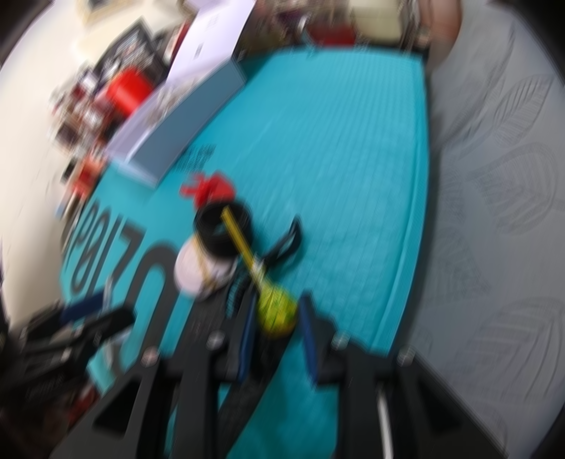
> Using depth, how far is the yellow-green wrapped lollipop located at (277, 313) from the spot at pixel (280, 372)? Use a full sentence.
Going straight from the yellow-green wrapped lollipop located at (277, 313) to the spot at pixel (280, 372) covers 48 millimeters.
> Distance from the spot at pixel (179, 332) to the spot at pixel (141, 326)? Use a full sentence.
The 3D distance between the spot at pixel (141, 326) and the spot at pixel (179, 332) comes to 58 millimeters.
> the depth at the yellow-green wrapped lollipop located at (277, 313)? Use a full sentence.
The photo places the yellow-green wrapped lollipop located at (277, 313) at a depth of 110 millimeters.
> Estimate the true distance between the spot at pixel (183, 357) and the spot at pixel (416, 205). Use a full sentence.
Between the spot at pixel (183, 357) and the spot at pixel (416, 205), the distance is 158 millimeters.
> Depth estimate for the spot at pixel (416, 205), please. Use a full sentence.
The spot at pixel (416, 205) has a depth from the camera of 127 millimeters.
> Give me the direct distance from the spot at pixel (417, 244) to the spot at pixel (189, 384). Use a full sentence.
The spot at pixel (189, 384) lies at a distance from the spot at pixel (417, 244) of about 139 millimeters.
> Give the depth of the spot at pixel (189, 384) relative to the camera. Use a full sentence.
The scene depth at the spot at pixel (189, 384) is 51 millimeters.
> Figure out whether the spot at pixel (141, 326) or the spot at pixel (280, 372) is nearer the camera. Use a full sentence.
Checking the spot at pixel (280, 372) against the spot at pixel (141, 326), the one with less depth is the spot at pixel (280, 372).
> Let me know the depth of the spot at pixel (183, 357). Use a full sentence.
Measured from the camera, the spot at pixel (183, 357) is 67 millimeters away.
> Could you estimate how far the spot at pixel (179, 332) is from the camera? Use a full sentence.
The camera sees the spot at pixel (179, 332) at a depth of 159 millimeters.
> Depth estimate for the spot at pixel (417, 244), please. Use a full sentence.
Along the camera's viewing axis, the spot at pixel (417, 244) is 117 millimeters out.
